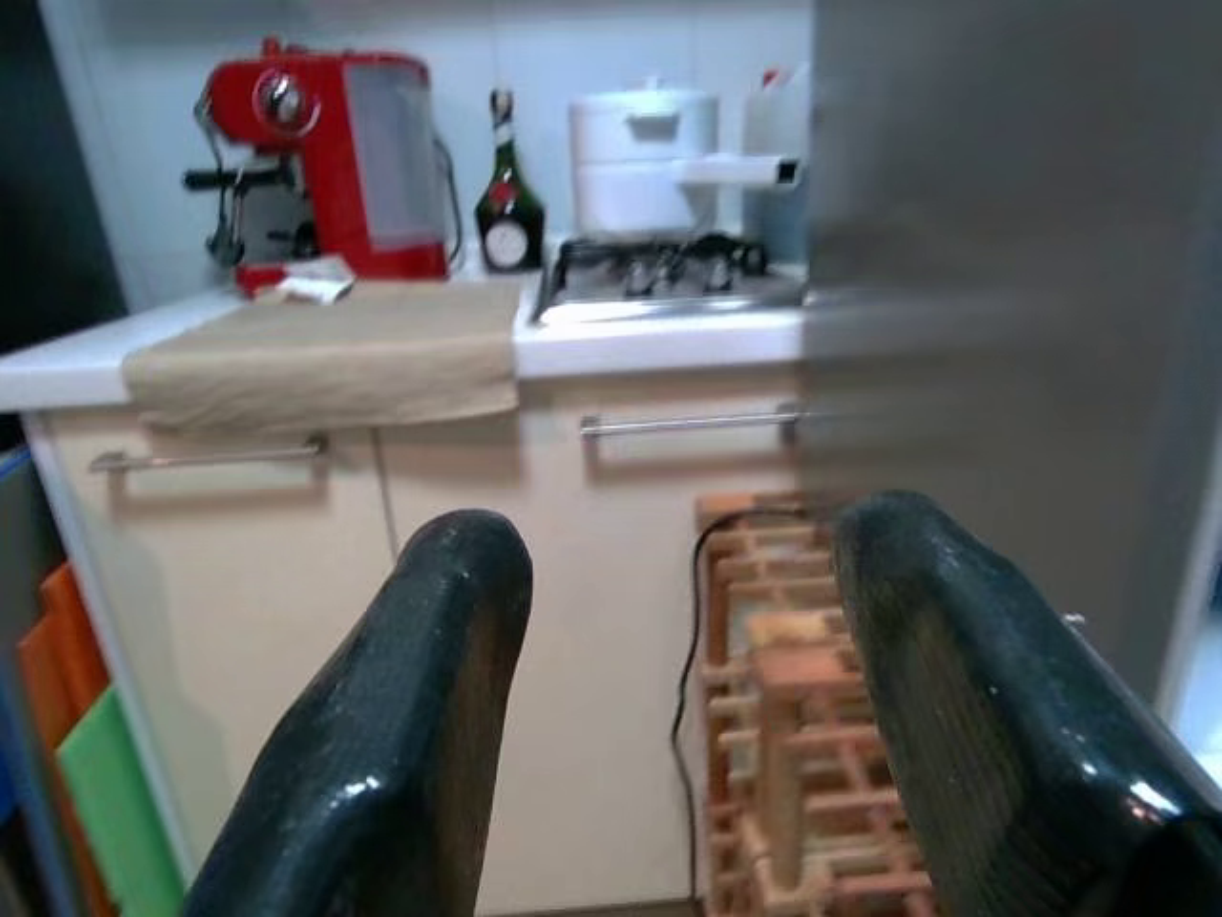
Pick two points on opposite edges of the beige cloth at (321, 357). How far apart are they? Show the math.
Real size ≈ 33.1 cm
Edge pixels: (122, 372), (513, 344)
Apparent size = √((513 - 122)² + (372 - 344)²) = 392 px
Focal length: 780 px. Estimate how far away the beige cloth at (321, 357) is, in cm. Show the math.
Distance = focal length · real size / apparent size = 780 · 33.1 / 392 = 65.9 cm
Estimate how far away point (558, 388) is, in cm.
69.1
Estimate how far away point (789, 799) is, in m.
0.52
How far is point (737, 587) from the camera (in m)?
0.59
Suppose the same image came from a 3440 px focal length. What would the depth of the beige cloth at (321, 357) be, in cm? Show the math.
Distance = focal length · real size / apparent size = 3440 · 33.1 / 392 = 290.5 cm
